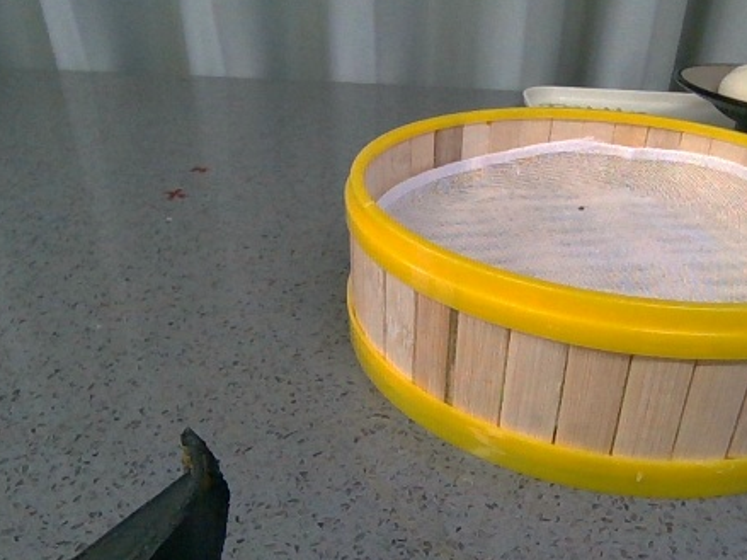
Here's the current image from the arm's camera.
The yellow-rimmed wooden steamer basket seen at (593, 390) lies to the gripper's right.
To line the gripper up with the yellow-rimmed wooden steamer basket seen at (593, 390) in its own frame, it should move 0.034 meters right and 0.039 meters down.
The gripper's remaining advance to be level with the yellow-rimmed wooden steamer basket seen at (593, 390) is 0.083 meters.
